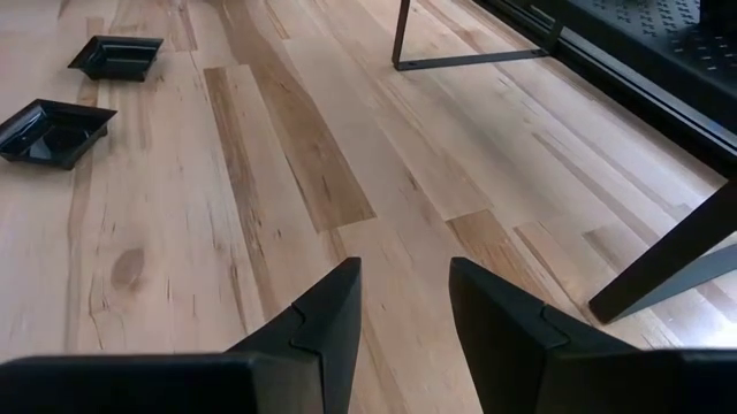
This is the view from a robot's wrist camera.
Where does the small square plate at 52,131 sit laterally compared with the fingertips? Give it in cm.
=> left: 25.3
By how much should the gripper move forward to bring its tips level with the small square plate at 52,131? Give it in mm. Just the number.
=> 181
